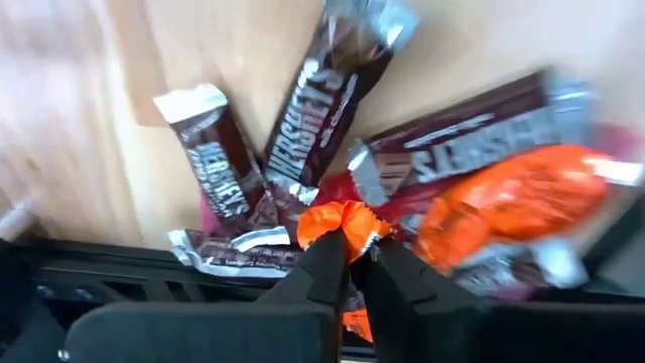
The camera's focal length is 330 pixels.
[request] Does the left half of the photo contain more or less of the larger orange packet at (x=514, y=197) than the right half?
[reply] less
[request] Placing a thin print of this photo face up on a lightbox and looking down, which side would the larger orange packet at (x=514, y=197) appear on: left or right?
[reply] right
